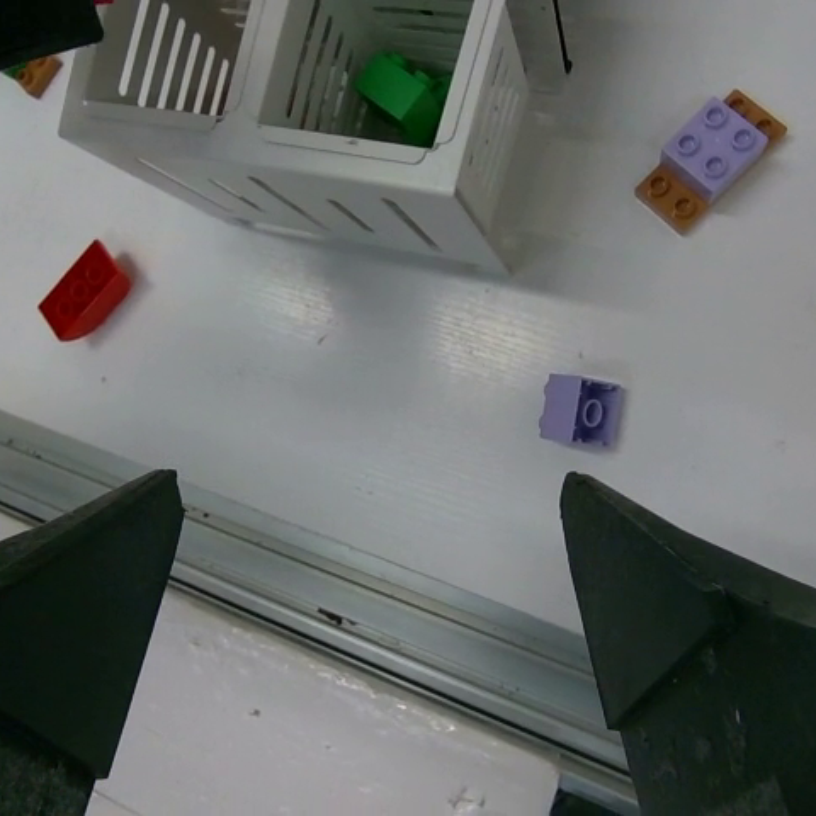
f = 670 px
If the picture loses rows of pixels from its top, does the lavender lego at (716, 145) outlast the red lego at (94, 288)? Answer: no
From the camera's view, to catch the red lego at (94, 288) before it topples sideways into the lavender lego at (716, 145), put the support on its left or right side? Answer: right
